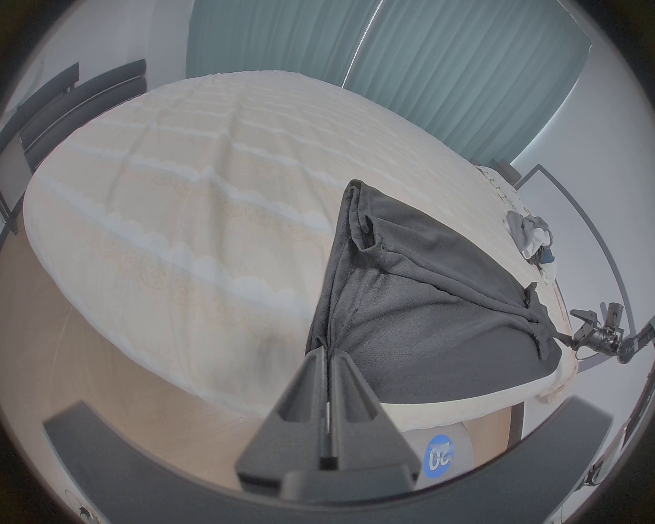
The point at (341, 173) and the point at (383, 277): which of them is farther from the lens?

the point at (341, 173)

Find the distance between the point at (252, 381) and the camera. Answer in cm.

8.5 cm

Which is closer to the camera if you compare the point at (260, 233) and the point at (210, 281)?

the point at (210, 281)

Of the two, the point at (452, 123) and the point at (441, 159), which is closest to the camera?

the point at (441, 159)

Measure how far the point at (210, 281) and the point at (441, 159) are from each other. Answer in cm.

75.8 cm

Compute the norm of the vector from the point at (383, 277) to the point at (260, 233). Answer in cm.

10.1 cm

